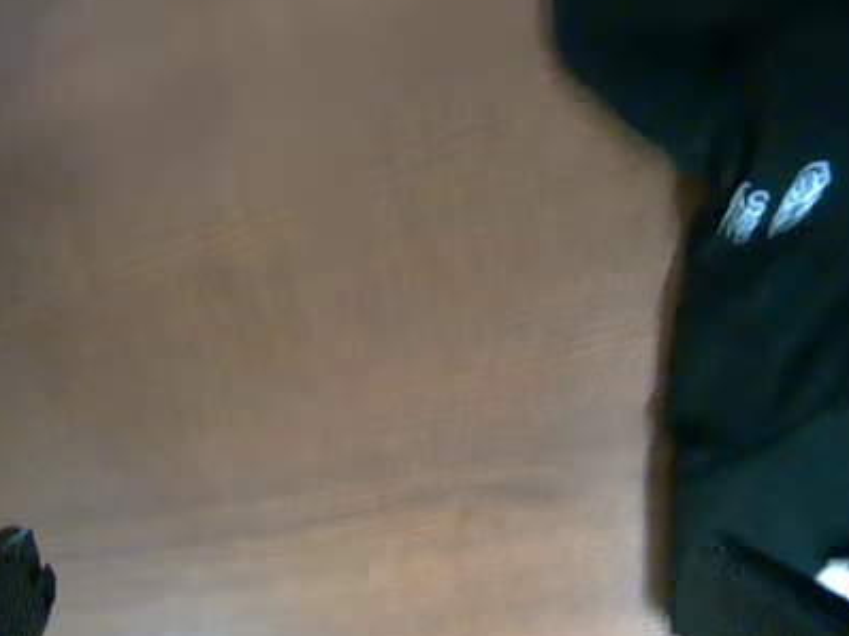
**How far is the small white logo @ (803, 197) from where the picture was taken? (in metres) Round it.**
approximately 0.29 metres

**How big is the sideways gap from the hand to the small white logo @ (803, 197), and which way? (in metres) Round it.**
right: 0.19 metres

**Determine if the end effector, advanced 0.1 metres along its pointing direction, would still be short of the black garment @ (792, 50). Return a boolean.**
true

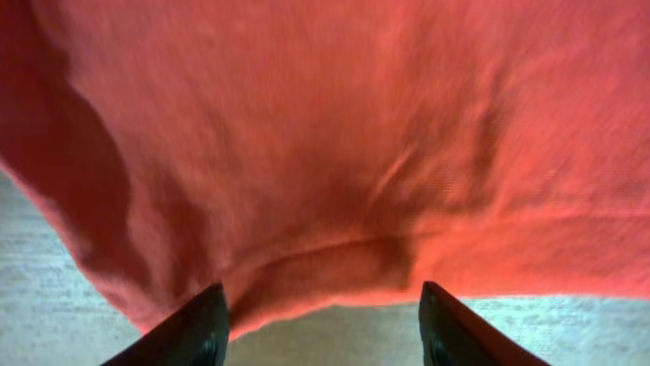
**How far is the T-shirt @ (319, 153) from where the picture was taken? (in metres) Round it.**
approximately 0.10 metres

